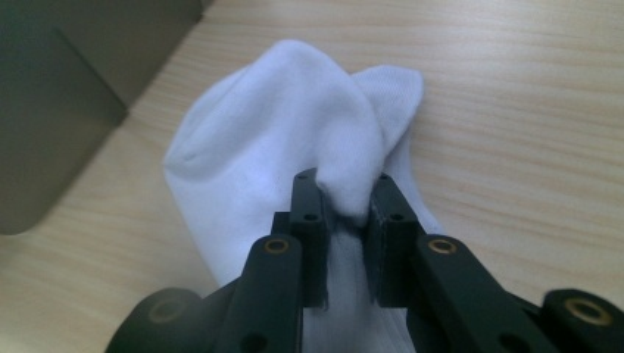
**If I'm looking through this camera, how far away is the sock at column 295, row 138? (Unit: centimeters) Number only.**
11.3

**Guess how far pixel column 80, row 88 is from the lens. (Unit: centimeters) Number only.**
12.7

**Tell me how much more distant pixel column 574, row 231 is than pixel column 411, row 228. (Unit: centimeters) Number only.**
3.9

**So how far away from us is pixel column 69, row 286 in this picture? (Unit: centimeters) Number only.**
11.9

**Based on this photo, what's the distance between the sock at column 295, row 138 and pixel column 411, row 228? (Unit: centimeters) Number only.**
5.6

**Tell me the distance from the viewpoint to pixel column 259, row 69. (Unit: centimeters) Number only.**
12.5

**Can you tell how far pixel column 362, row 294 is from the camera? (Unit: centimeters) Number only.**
8.5

